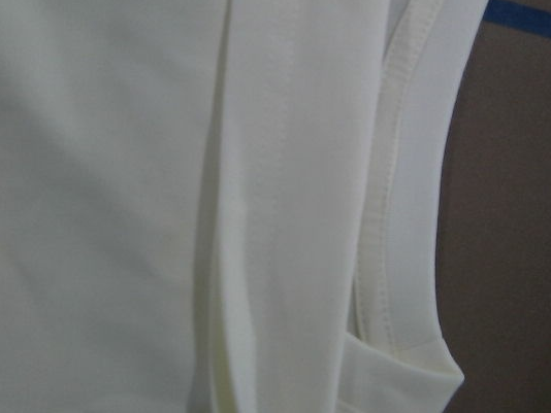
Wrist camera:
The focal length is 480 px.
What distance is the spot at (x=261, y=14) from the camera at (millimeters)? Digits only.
148
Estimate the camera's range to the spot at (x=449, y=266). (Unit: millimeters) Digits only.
164
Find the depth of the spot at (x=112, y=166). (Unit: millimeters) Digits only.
138
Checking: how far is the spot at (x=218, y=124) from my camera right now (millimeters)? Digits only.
145
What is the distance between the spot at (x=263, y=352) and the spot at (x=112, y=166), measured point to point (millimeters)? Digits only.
71
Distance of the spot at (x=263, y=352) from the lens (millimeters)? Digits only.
146
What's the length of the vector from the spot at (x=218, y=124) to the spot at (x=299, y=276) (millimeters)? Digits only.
53
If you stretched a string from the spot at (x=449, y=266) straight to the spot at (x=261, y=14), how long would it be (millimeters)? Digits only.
104
